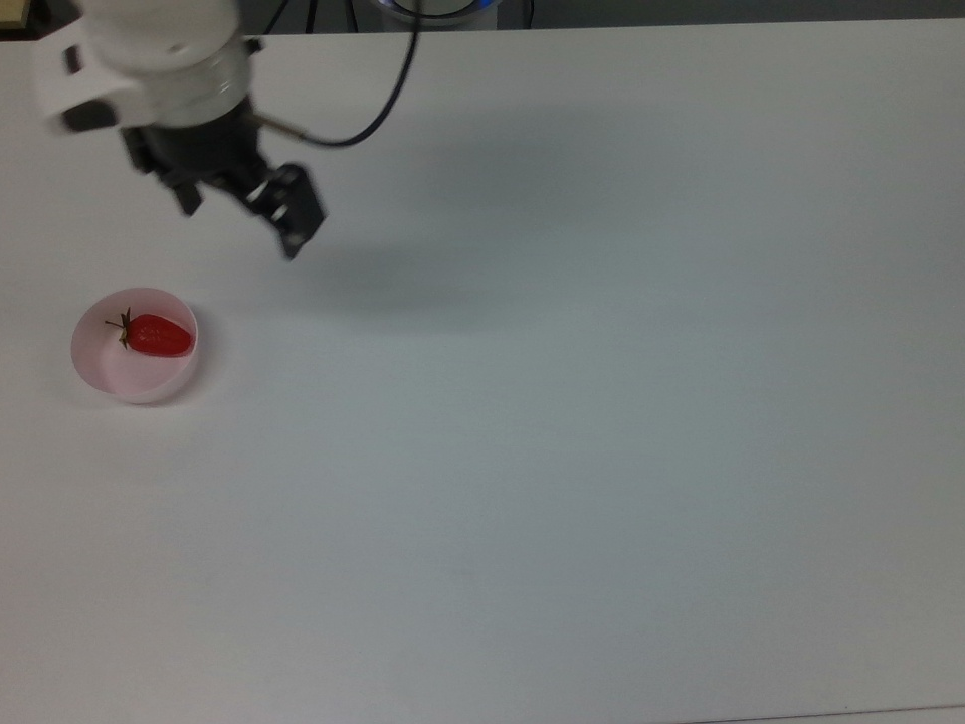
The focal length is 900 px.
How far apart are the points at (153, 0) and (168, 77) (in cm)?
5.3
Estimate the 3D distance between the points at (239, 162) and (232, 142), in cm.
2.0
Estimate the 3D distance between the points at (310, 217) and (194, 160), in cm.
9.9
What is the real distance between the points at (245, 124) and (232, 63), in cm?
5.7
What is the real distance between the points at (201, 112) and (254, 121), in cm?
6.1
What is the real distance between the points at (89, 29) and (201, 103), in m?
0.069
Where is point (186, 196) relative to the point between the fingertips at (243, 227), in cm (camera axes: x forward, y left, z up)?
-1.4, 4.1, 2.2
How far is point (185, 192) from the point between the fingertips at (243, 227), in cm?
5.0
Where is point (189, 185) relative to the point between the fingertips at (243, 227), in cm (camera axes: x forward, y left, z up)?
-1.7, 3.7, 3.0
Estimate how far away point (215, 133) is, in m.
0.568
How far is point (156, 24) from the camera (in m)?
0.480
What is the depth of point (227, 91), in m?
0.542
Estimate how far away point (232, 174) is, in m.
0.624
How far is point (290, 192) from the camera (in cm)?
61.5
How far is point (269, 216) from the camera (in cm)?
65.3
